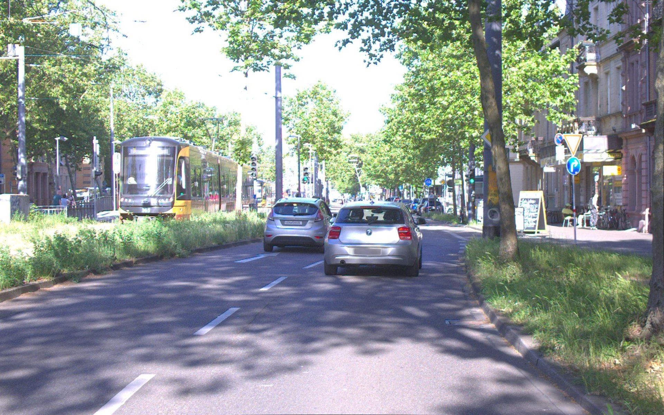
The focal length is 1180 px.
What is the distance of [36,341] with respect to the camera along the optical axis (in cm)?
1214

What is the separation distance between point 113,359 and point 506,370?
3603 millimetres

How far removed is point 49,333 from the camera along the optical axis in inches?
510

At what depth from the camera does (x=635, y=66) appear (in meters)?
53.7

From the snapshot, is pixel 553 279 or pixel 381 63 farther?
pixel 381 63

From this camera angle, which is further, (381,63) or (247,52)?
(247,52)

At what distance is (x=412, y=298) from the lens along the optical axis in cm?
1767

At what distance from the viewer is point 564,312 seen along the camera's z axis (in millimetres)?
12847

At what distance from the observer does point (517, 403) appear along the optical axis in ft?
29.4

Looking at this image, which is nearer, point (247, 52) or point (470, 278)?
point (470, 278)

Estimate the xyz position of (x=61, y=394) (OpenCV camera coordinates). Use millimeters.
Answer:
(-2042, 1443, 8997)

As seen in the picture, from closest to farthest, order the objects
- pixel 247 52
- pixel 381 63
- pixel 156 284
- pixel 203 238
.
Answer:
1. pixel 156 284
2. pixel 381 63
3. pixel 203 238
4. pixel 247 52

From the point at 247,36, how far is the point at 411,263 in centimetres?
1940

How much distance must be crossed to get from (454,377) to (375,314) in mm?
5284

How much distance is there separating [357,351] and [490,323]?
328cm

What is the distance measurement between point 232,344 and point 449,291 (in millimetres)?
7390

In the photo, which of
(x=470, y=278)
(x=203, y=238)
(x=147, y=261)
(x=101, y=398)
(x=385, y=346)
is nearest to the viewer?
(x=101, y=398)

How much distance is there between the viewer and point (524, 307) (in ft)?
47.2

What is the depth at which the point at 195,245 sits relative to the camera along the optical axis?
28.2m

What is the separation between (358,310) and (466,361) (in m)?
4.85

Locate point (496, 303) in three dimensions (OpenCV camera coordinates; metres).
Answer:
(2.18, 1.30, 15.49)

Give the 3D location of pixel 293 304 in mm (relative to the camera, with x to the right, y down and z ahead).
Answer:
(-514, 1414, 16698)

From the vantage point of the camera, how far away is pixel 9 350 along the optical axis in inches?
453
